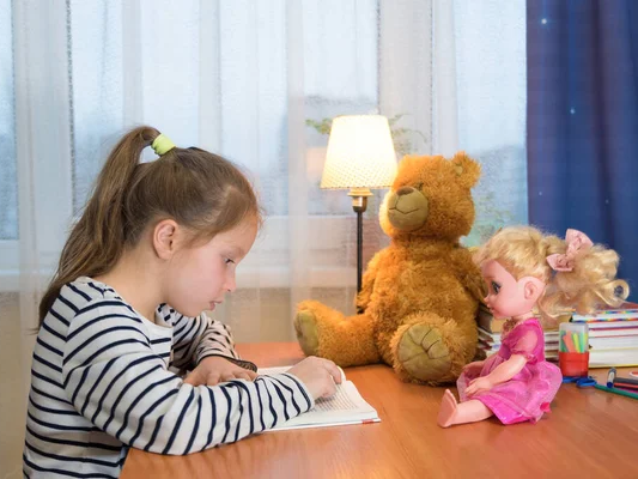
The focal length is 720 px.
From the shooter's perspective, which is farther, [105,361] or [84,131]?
[84,131]

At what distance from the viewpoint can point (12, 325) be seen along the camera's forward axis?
180cm

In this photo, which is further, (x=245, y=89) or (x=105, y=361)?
(x=245, y=89)

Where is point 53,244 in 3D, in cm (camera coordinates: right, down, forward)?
(-66, 1, 178)

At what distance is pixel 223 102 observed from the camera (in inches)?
70.3

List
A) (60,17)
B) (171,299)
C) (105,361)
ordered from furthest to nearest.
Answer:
(60,17)
(171,299)
(105,361)

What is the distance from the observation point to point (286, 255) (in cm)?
183

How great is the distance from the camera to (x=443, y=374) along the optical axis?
118cm

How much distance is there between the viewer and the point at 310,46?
1.78 metres

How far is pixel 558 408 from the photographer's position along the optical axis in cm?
106

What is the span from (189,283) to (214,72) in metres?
0.88

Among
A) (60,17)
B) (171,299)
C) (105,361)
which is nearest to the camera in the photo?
(105,361)

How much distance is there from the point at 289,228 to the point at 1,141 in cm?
74

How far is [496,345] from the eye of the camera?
4.08 ft

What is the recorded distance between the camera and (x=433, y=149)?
1.81m

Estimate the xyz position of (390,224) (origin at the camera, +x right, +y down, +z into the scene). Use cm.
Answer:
(14, -3, 137)

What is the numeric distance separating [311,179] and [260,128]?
0.18 meters

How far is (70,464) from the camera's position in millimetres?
986

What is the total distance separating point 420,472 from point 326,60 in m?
1.20

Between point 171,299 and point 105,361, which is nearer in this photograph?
point 105,361

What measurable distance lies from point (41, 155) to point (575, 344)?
51.1 inches

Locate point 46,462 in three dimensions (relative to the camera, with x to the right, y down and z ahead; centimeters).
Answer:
(-38, 31, 100)

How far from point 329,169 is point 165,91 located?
1.71 feet
